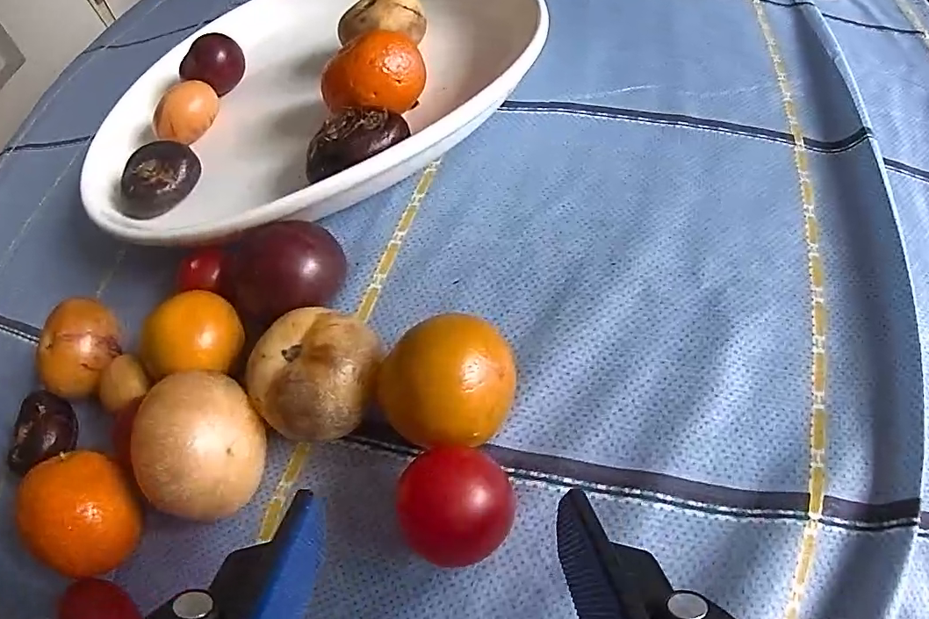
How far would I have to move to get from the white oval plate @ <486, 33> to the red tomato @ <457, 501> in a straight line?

9.4 inches

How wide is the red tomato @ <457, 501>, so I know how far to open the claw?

1.1 inches

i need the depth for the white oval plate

9.6 inches

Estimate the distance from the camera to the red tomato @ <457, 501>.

4.9 inches

